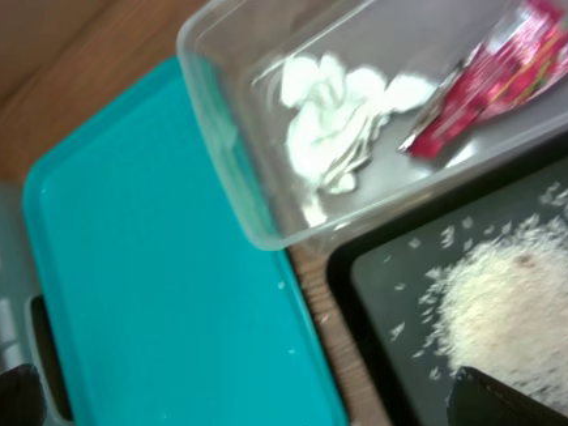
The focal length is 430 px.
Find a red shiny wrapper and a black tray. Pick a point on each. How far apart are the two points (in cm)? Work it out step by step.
Red shiny wrapper: at (539, 43), depth ≈ 27.9 cm
Black tray: at (496, 197), depth ≈ 30.1 cm
Difference in the image plane ≈ 10.2 cm
Depth difference = 30.1 - 27.9 = 2.2 cm
Distance = √(difference in the image plane² + depth difference²) = √(10.2² + 2.2²) = 10.4 cm
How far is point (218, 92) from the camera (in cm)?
36.2
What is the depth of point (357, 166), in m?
0.340
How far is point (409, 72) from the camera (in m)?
0.330
